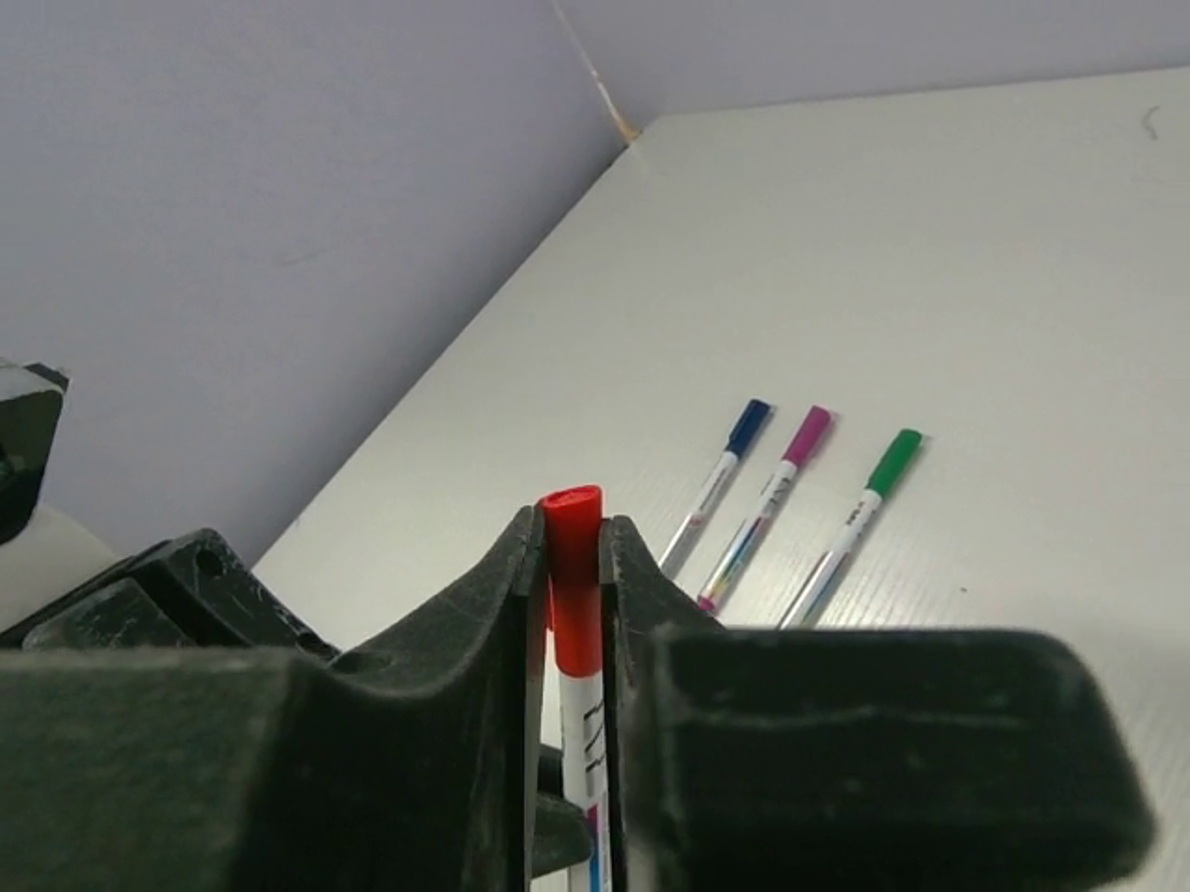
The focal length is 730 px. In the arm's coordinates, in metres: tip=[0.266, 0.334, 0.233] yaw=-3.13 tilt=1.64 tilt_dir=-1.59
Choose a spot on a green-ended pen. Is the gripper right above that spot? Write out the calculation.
Green-ended pen: at (811, 599)
Where the gripper would land: (593, 523)
Gap right in the picture: about -0.002 m
Gap up in the picture: about 0.101 m (measured parallel to the ground, though from here the point appears below the landing spot)
Picture right, in the arm's axes = (cos(yaw), sin(yaw)) = (cos(-3.13), sin(-3.13)) = (-1.000, -0.012)
Picture up, in the arm's axes = (-sin(yaw), cos(yaw)) = (0.012, -1.000)
Move = gap right * picture right + gap up * picture up = -0.002 * (-1.000, -0.012) + 0.101 * (0.012, -1.000) = (0.003, -0.101) m
New position = tip + move = (0.266, 0.334) + (0.003, -0.101) = (0.269, 0.233) m
Distance to move = sqrt(0.003^2 + (-0.101)^2) = 0.101 m
Lined up (within 0.02 m)? 0.101 >= 0.02, so no
